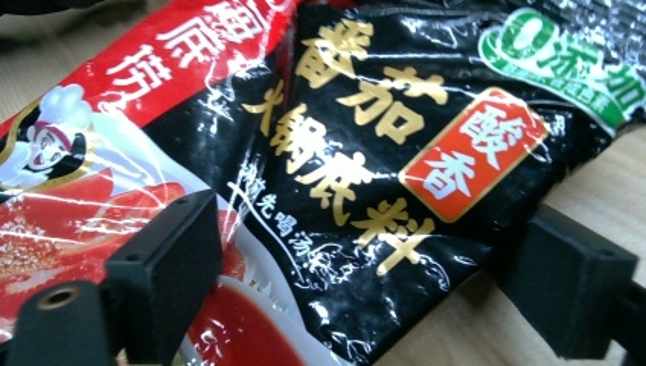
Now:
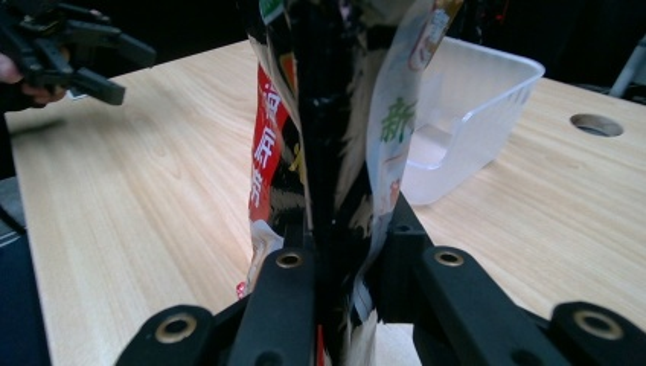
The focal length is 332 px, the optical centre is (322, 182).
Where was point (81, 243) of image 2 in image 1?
out of view
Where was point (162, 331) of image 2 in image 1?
on the gripper
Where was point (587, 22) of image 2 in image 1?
out of view
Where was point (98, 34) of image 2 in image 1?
out of view
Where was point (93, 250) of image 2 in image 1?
out of view
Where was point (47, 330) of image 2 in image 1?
out of view
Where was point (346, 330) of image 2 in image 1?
moved
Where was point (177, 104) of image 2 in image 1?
out of view
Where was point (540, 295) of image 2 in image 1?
out of view
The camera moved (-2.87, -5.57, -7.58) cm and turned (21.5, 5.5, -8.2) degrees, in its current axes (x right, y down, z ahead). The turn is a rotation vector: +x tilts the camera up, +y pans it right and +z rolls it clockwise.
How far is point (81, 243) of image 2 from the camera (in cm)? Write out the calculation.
Match in image 1: out of view, so can't triangulate
Depth by eye ≈ 26.7 cm
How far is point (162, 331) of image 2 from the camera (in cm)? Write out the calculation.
Match in image 1: it moves with the camera, so can't triangulate
Depth by eye ≈ 5.5 cm
